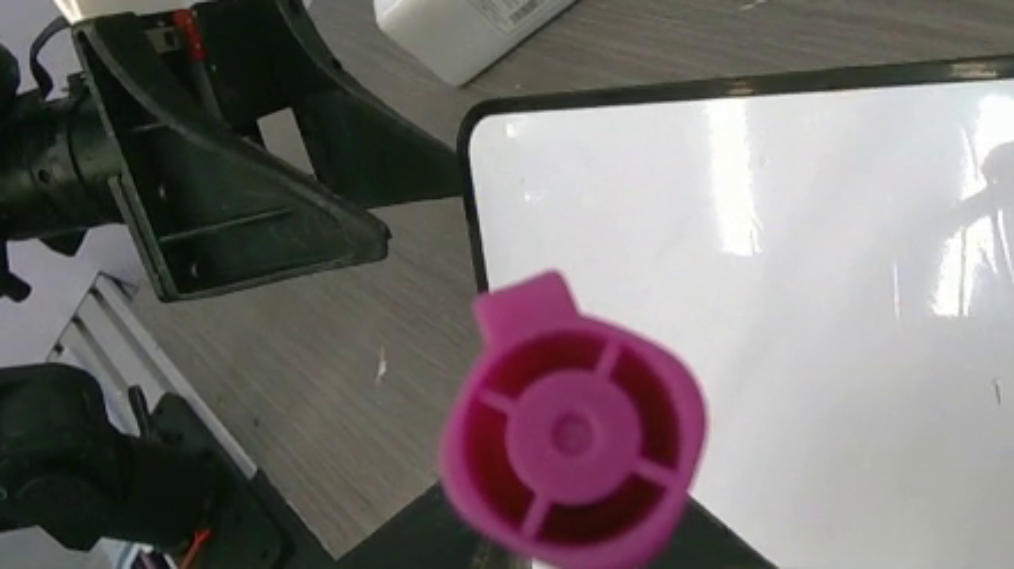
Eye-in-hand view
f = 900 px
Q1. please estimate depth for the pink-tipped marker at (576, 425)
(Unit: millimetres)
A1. It's about 67 millimetres away.

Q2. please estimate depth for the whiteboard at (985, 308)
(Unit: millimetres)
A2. It's about 231 millimetres away.

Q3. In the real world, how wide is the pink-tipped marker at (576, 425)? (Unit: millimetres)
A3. I'd say 18 millimetres.

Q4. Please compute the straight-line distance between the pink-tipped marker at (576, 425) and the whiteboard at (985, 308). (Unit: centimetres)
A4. My estimate is 19.5 centimetres.

